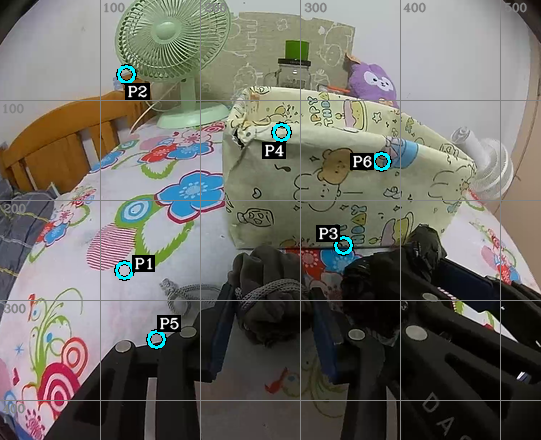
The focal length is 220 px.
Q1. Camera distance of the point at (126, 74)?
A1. about 417 mm

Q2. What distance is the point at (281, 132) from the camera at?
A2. about 102 mm

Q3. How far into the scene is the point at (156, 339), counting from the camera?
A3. about 111 mm

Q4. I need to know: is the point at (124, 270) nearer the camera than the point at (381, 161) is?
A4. no

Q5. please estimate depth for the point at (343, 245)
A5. about 168 mm

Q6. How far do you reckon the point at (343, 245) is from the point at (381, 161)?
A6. about 77 mm

